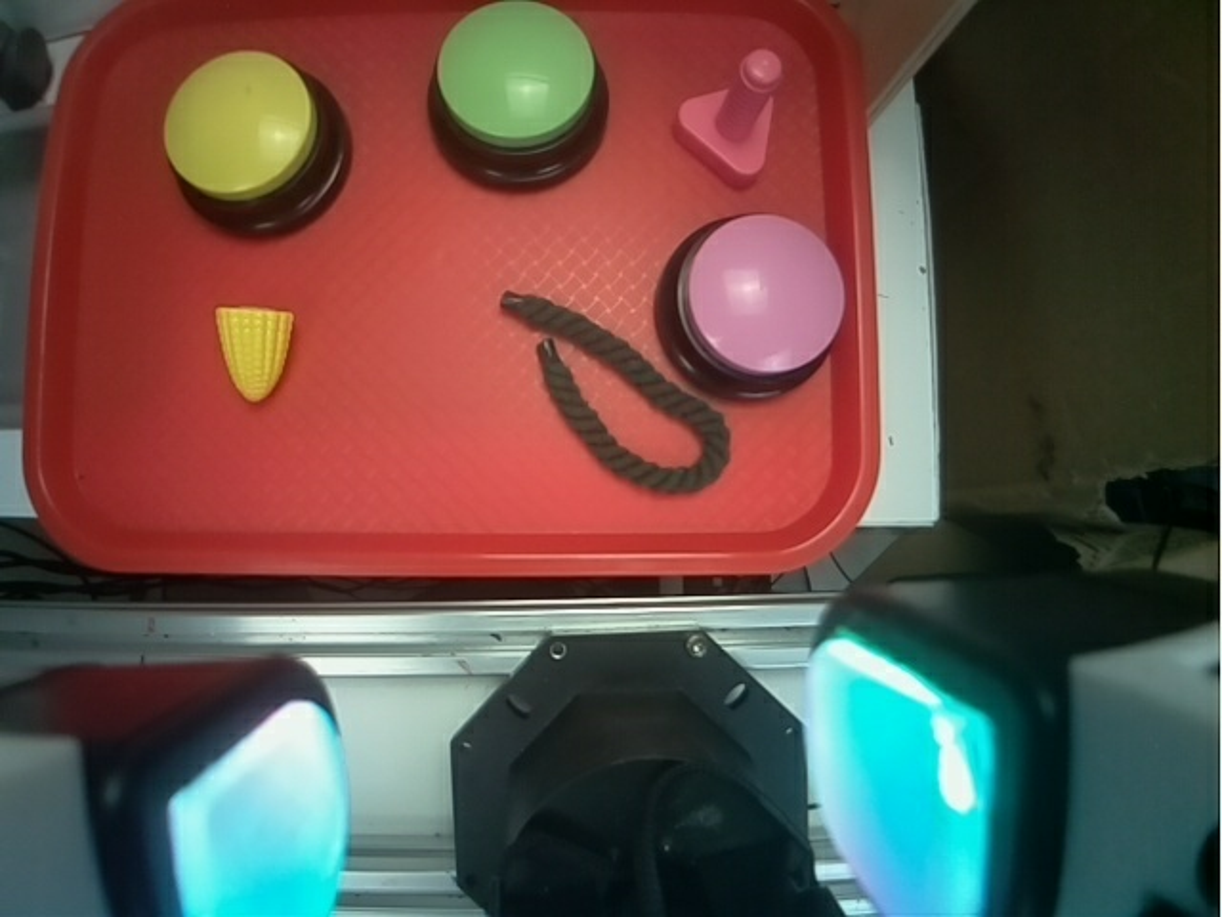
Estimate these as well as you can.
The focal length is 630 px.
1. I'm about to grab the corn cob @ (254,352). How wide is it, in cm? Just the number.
2.8
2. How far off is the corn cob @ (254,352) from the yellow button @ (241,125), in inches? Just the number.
4.0
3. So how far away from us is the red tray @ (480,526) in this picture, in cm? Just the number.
30.3
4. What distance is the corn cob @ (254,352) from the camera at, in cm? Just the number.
28.4
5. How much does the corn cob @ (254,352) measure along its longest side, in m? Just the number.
0.043
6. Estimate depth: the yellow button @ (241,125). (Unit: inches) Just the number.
10.6
